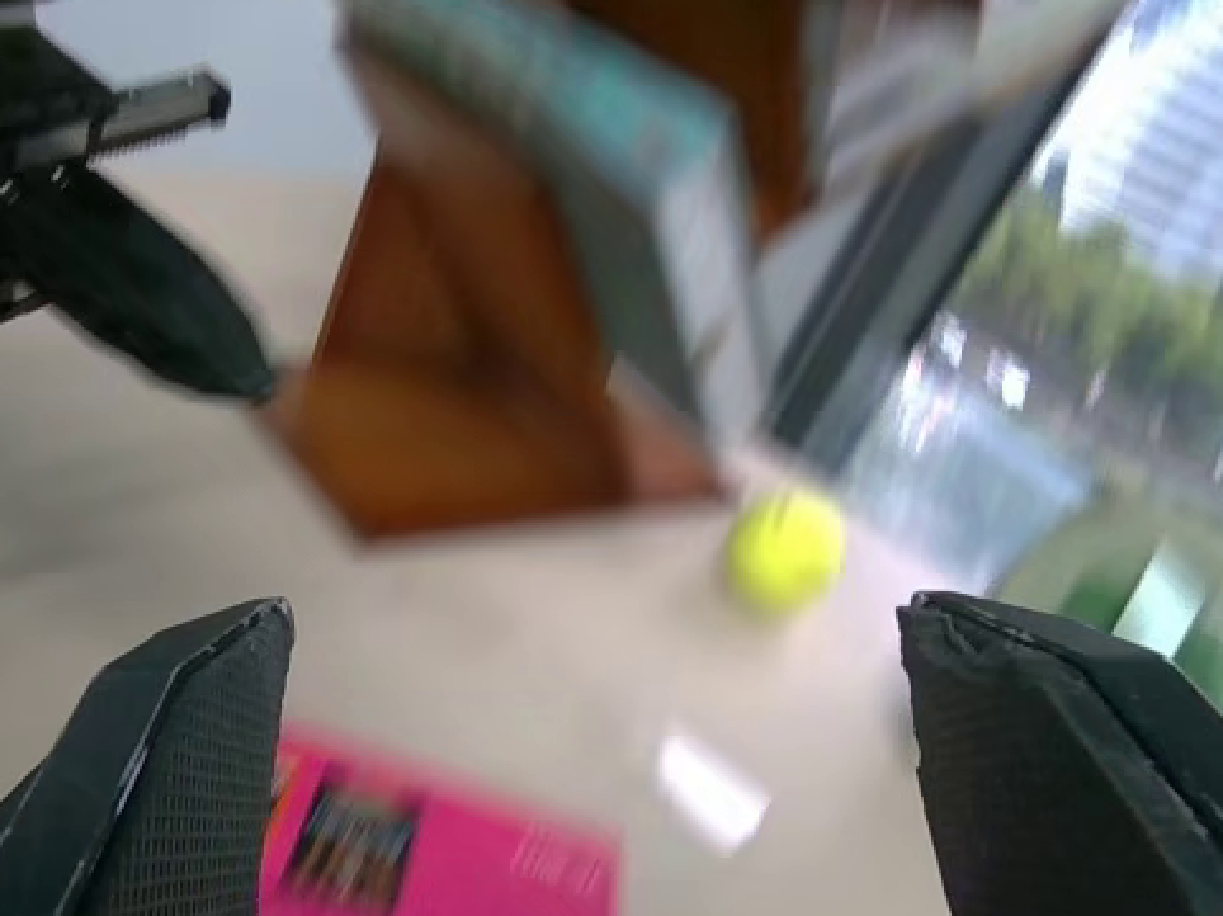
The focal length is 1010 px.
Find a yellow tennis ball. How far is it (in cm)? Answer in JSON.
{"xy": [787, 539], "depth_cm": 48.6}
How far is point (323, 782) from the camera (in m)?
0.274
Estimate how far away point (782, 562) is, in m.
0.487
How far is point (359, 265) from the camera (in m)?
0.483
